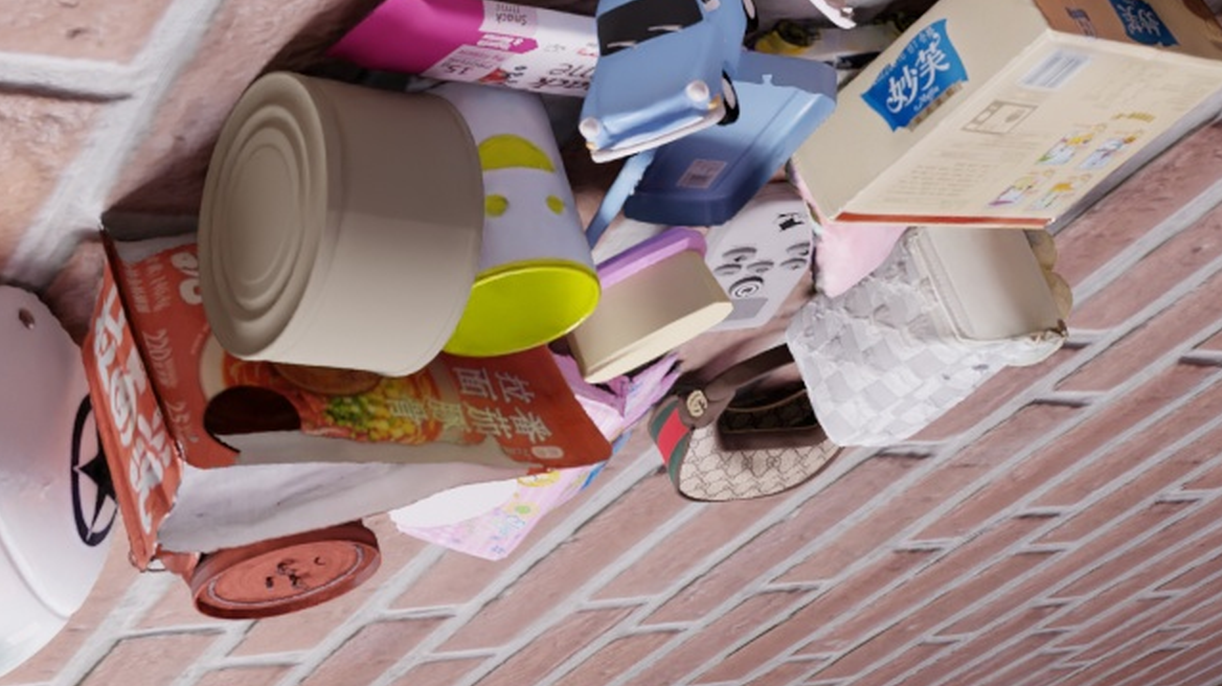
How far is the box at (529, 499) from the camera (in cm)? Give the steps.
Endpoints: (464, 553), (672, 356)
True size ≈ 18.9 cm
Size in the image = √((672 - 464)² + (553 - 356)²) = 286 px
Focal length ≈ 1760 px
Distance = focal length · true size / size in the image = 1760 · 18.9 / 286 = 116.3 cm
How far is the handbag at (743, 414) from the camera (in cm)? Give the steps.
Endpoints: (666, 475), (813, 406)
True size ≈ 11.1 cm
Size in the image = √((813 - 666)² + (475 - 406)²) = 162 px
Distance = focal length · true size / size in the image = 1760 · 11.1 / 162 = 120.6 cm
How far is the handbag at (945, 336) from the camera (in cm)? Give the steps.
Endpoints: (806, 393), (1054, 249)
True size ≈ 17.7 cm
Size in the image = √((1054 - 806)² + (393 - 249)²) = 287 px
Distance = focal length · true size / size in the image = 1760 · 17.7 / 287 = 108.5 cm
